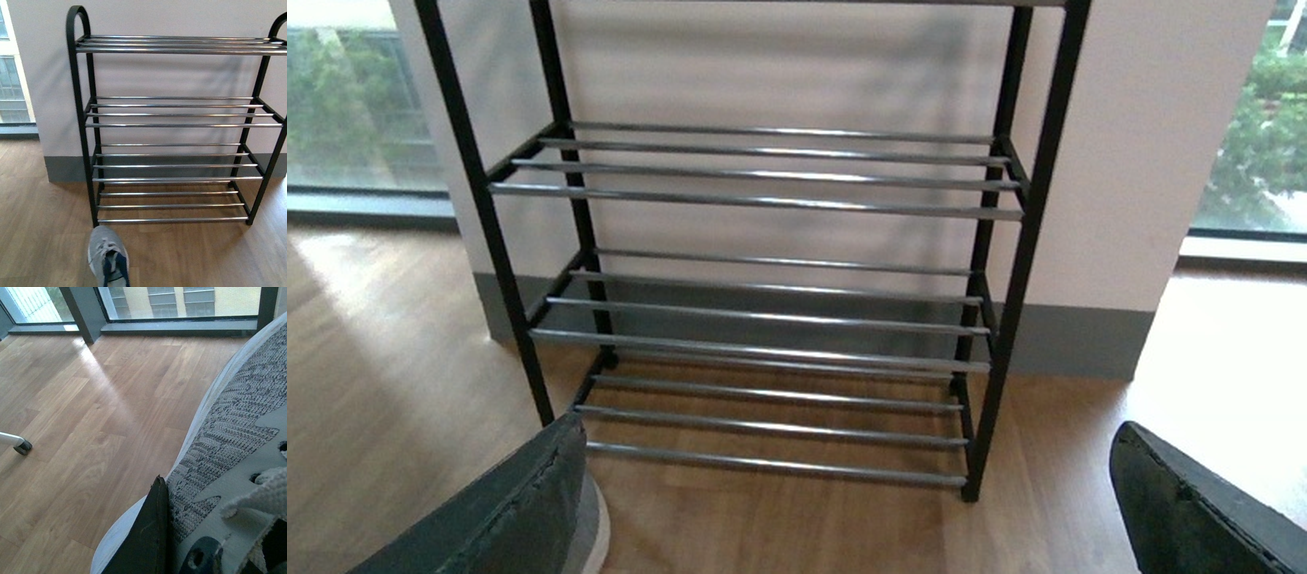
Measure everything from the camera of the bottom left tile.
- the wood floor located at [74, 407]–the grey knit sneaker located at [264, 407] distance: 97 cm
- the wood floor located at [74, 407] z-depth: 99 cm
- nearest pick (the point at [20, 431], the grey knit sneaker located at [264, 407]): the grey knit sneaker located at [264, 407]
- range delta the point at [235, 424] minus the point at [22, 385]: -117 cm
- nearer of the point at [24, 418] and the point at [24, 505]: the point at [24, 505]
